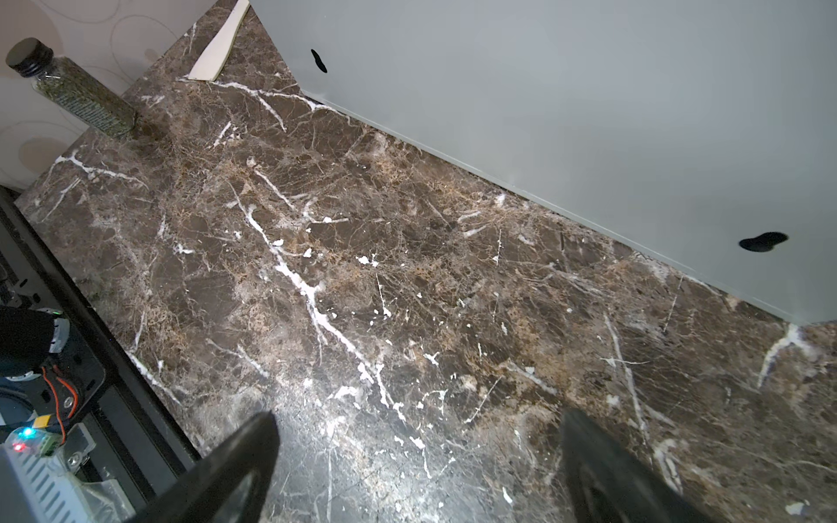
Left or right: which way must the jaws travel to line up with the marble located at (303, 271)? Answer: Left, I think.
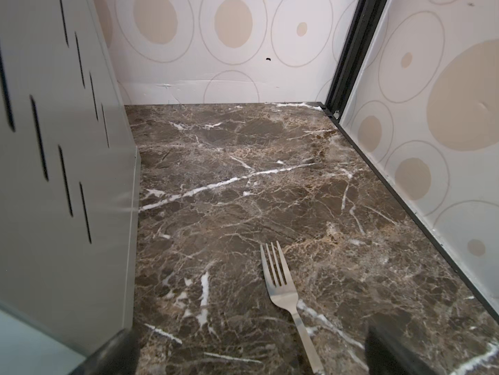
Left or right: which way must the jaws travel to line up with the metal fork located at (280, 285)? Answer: Right, I think.
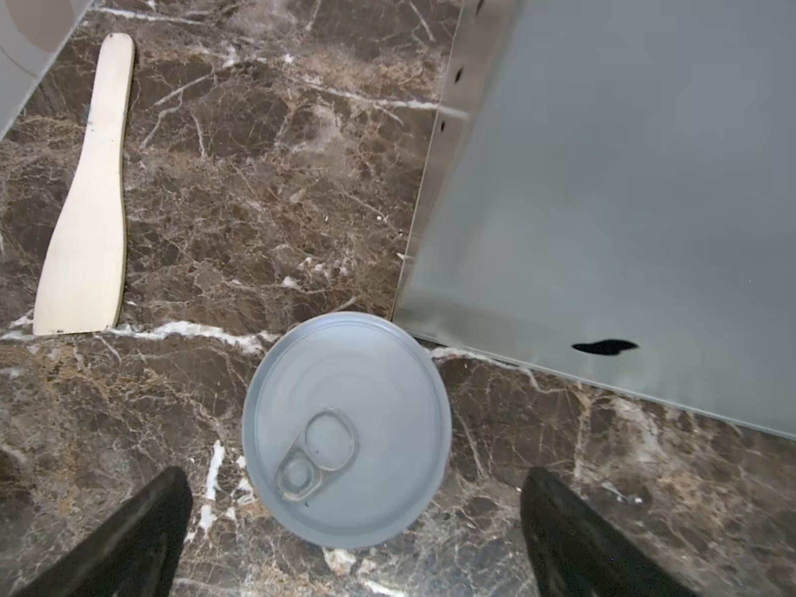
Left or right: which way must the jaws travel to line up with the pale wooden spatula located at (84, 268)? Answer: Left, I think.
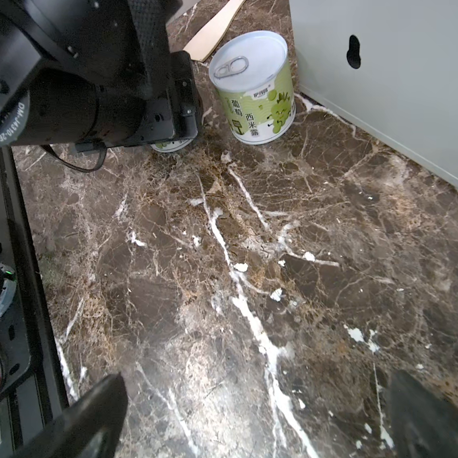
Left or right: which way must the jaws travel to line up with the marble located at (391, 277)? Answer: Right, I think.
